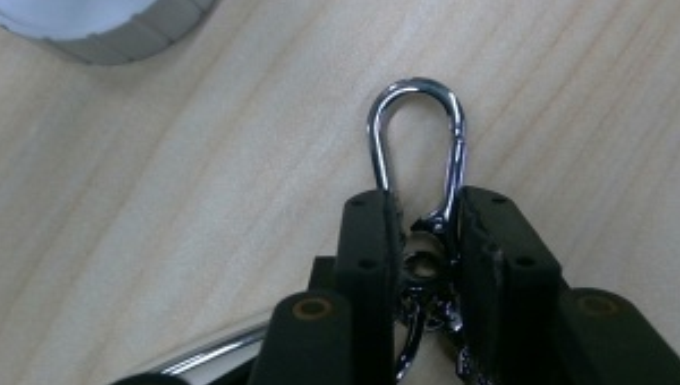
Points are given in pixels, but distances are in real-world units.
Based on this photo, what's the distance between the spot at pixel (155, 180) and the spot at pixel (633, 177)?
~10.9 centimeters.
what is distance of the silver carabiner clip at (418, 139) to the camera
~10.4 centimeters.
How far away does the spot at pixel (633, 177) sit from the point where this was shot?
~10.3 centimeters.
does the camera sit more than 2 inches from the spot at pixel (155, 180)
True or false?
True.
